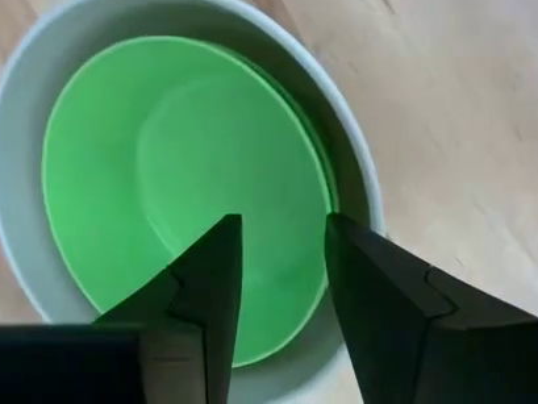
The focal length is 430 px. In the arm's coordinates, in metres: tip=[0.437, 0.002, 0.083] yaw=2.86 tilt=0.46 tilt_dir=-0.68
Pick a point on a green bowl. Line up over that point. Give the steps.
Green bowl: at (175, 180)
Going straight down, the gripper lands at: (358, 175)
Offset right in the picture ≈ -0.075 m
Offset up in the picture ≈ -0.003 m
Picture right, in the arm's axes = (cos(yaw), sin(yaw)) = (cos(2.86), sin(2.86)) = (-0.961, 0.278)
Picture up, in the arm's axes = (-sin(yaw), cos(yaw)) = (-0.278, -0.961)
Move = offset right · picture right + offset up · picture up = -0.075 · (-0.961, 0.278) + (-0.003) · (-0.278, -0.961) = (0.073, -0.018) m
Goal = tip + move = (0.437, 0.002) + (0.073, -0.018) = (0.510, -0.016) m
Length of the move = √(0.073² + (-0.018)²) = 0.075 m
Lined up before the move (within 0.02 m)? 0.075 ≥ 0.02, so no
